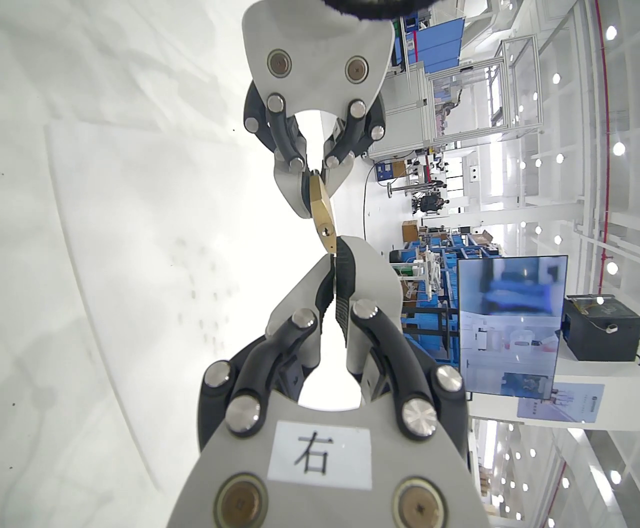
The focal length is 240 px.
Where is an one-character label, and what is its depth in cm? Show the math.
Pixel: (307, 453)
Edge pixels: (272, 450), (371, 460)
Size in the image = √((371 - 272)² + (460 - 450)²) = 100 px
True size ≈ 2.4 cm
Depth = focal length · true size / size in the image = 240 · 2.4 / 100 = 5.8 cm
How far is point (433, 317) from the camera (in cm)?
253.6
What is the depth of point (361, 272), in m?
0.104
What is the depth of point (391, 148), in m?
3.059
